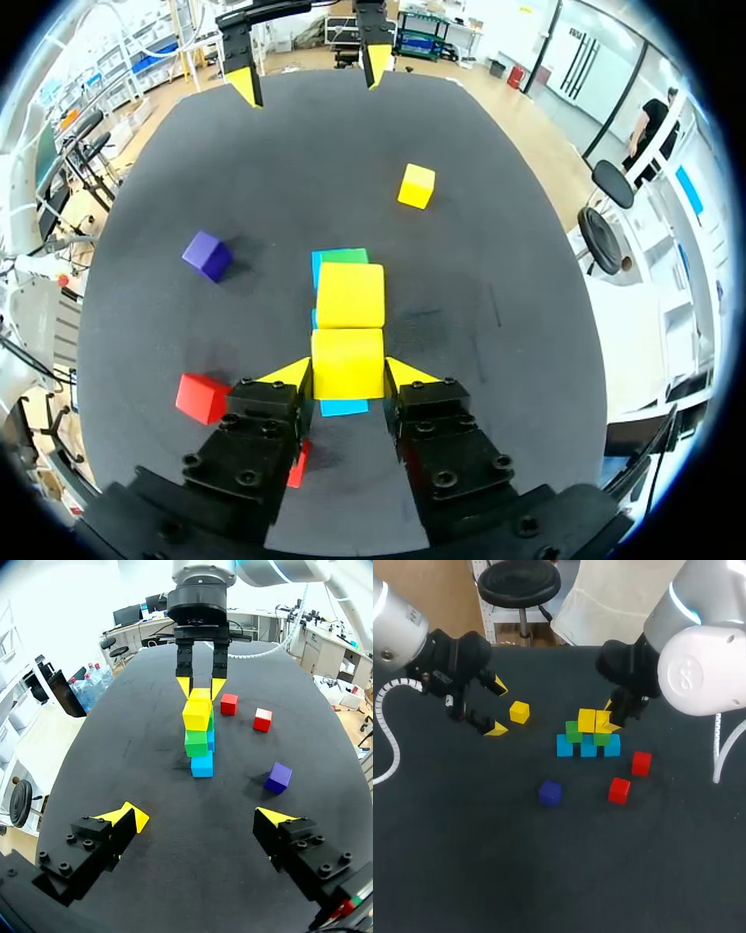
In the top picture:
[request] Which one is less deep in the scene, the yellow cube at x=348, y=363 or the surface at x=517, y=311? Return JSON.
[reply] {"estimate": "yellow cube at x=348, y=363"}
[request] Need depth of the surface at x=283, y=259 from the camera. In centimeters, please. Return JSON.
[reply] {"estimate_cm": 21.2}
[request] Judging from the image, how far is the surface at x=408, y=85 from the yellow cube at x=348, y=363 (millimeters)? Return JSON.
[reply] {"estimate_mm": 515}
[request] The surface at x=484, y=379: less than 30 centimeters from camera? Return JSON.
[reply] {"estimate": true}
